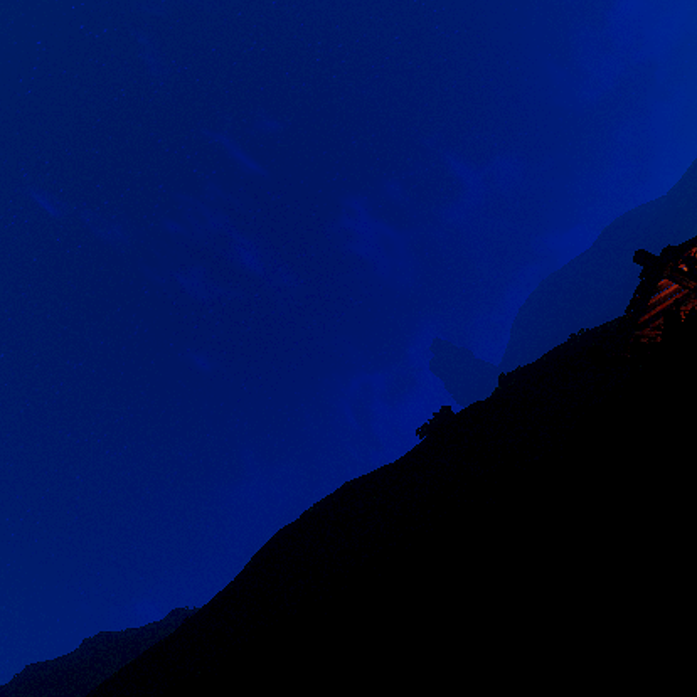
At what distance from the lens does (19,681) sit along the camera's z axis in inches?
1141

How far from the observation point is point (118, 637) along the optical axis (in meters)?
32.3

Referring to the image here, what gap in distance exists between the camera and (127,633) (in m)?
32.5

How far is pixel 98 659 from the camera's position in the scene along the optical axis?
97.4 feet

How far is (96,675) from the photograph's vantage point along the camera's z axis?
28069 millimetres

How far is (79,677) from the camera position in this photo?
1115 inches

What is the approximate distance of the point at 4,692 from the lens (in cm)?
2816
